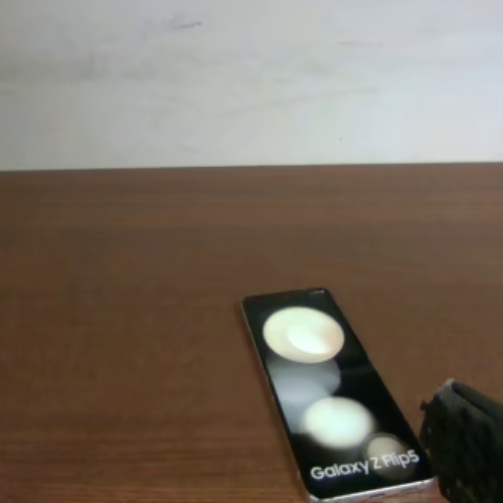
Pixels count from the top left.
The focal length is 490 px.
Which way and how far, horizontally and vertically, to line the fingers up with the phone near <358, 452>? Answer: Right 3.2 in; down 6.0 in
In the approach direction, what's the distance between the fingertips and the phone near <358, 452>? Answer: Roughly 4.5 in
